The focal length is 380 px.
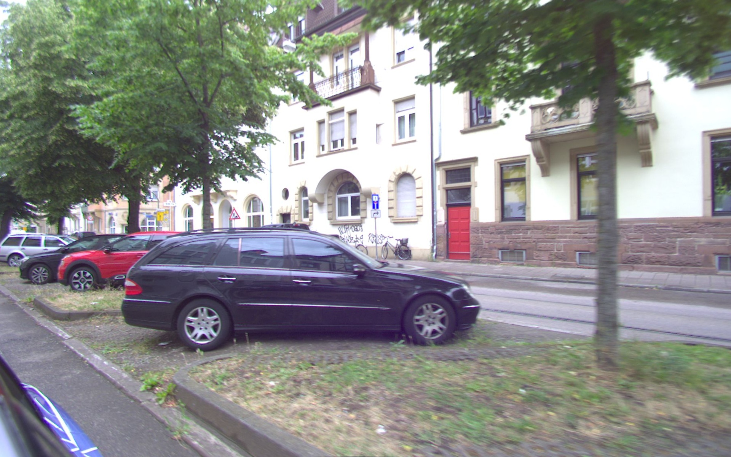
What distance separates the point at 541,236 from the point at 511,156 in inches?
123

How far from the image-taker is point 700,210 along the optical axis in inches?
429

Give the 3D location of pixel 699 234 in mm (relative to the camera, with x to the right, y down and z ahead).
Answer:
(9689, 202, 10820)

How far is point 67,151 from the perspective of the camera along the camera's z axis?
10.5m

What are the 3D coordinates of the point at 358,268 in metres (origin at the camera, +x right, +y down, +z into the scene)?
(-0.02, 0.49, 4.67)

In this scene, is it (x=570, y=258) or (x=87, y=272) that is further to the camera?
(x=570, y=258)

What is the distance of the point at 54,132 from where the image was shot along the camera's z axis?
397 inches

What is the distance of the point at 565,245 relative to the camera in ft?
43.1

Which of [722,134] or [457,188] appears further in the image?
[457,188]

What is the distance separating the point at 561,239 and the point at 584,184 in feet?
6.62

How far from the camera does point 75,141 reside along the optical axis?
1079cm

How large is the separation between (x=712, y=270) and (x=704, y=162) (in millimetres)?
2992

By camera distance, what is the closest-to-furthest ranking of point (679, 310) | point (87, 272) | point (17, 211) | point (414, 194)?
point (679, 310), point (87, 272), point (414, 194), point (17, 211)

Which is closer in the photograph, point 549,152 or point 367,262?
point 367,262

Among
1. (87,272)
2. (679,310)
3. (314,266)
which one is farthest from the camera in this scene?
(87,272)

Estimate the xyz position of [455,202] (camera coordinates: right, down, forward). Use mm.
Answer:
(4047, -1002, 16130)

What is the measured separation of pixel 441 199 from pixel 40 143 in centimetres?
1371

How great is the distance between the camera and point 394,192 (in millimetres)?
18128

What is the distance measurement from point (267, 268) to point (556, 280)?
30.4 feet

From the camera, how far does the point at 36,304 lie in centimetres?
742

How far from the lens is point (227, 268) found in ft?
15.6

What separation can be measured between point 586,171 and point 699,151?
2915 mm

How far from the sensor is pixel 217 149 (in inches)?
279
